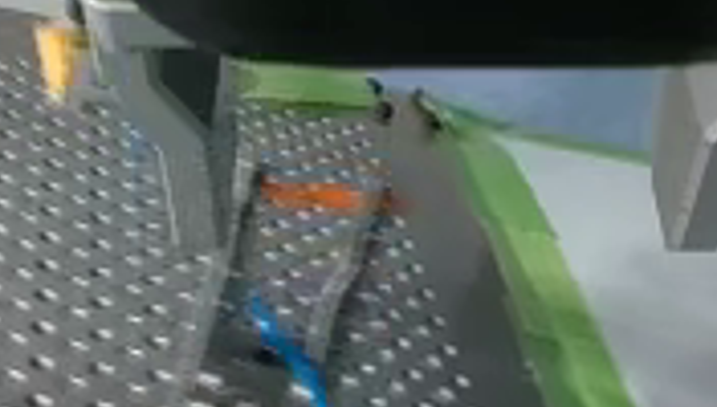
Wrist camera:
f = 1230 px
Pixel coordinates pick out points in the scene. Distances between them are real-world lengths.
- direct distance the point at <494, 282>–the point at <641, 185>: 20 centimeters.
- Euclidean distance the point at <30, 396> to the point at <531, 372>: 20 centimeters.
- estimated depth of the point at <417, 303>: 53 centimeters.
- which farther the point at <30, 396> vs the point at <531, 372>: The point at <531, 372>.
